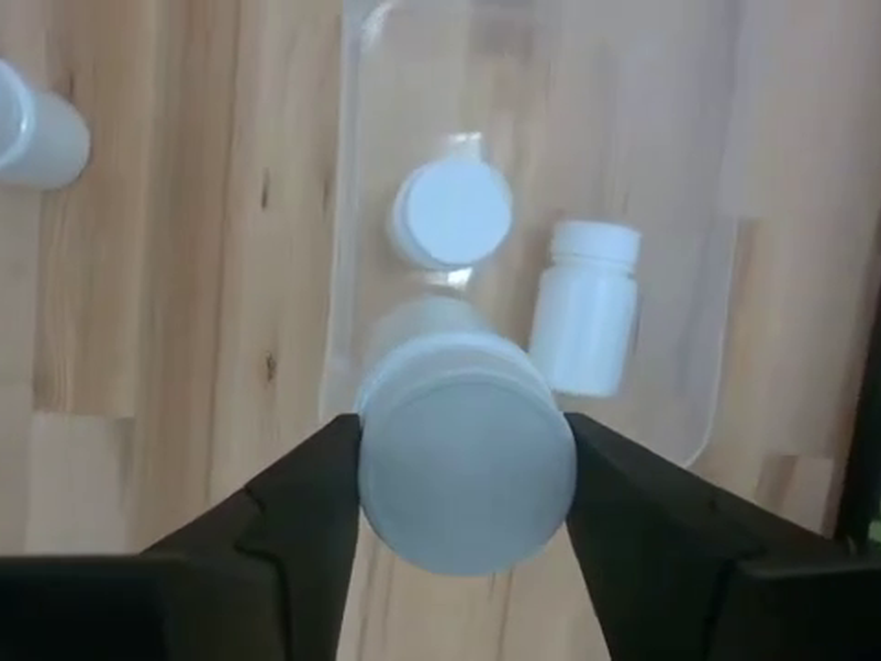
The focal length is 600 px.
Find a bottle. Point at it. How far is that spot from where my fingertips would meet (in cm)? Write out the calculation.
Where the fingertips would meet: at (461, 435), depth: about 10.9 cm
Bottle: at (588, 300), depth: about 23.9 cm
Ahead = object depth - fingertip depth = 23.9 - 10.9 = 13.0 cm
Right of the fingertips: about 6.3 cm
Down from the fingertips: about -3.2 cm
Distance = sqrt(ahead^2 + right^2 + down^2) = sqrt(13.0^2 + 6.3^2 + (-3.2)^2) = 14.8 cm
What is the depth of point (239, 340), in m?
0.27
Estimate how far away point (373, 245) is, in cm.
26.9
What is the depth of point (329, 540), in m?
0.08
